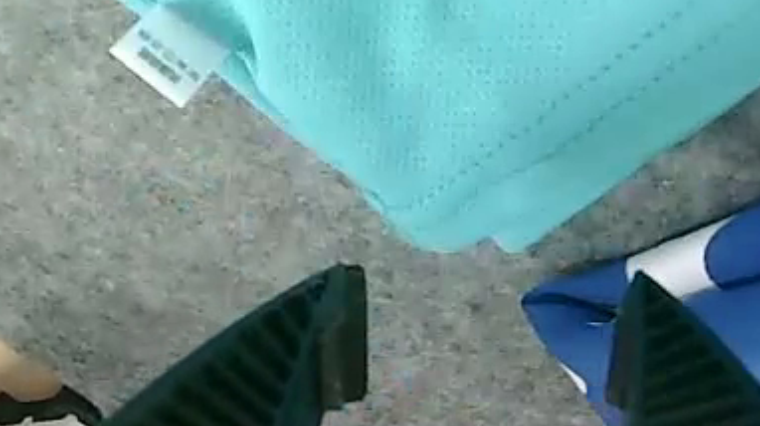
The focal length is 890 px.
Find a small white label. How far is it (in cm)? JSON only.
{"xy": [162, 48], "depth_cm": 16.2}
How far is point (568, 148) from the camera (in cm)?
16.4
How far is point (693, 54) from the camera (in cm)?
14.9
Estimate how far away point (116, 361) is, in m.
0.225
